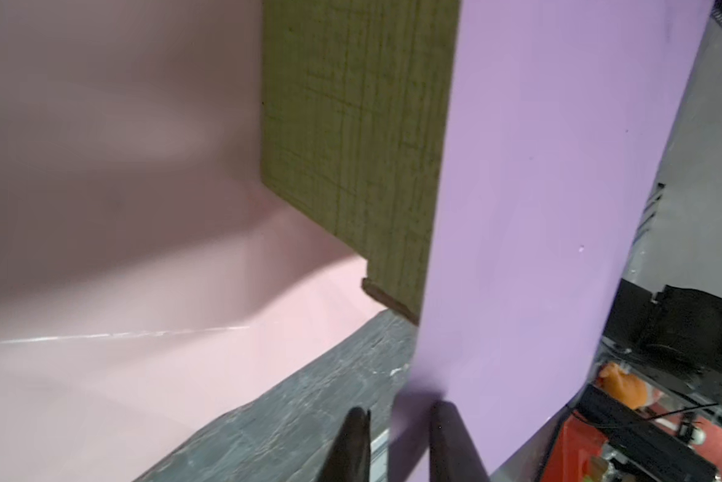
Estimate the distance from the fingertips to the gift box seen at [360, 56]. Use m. 0.077
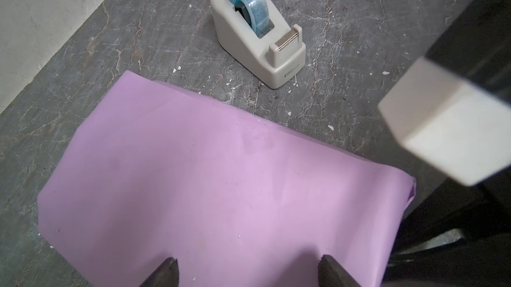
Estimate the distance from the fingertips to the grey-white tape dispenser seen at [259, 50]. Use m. 0.195
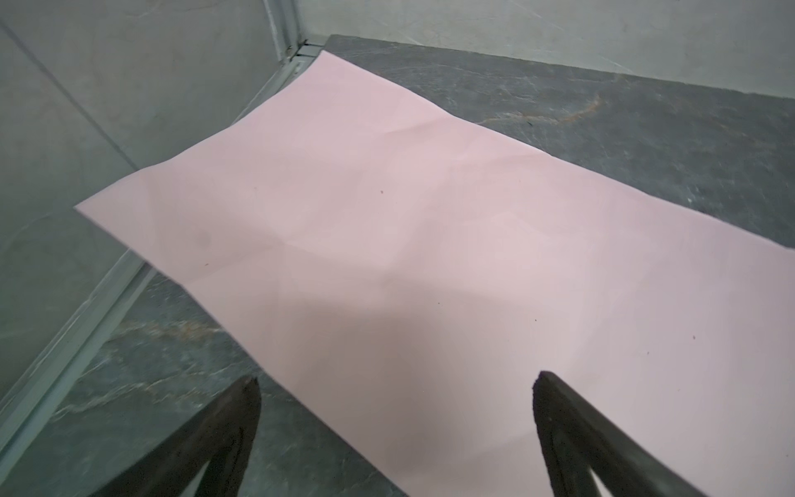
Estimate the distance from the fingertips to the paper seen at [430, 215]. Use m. 0.146
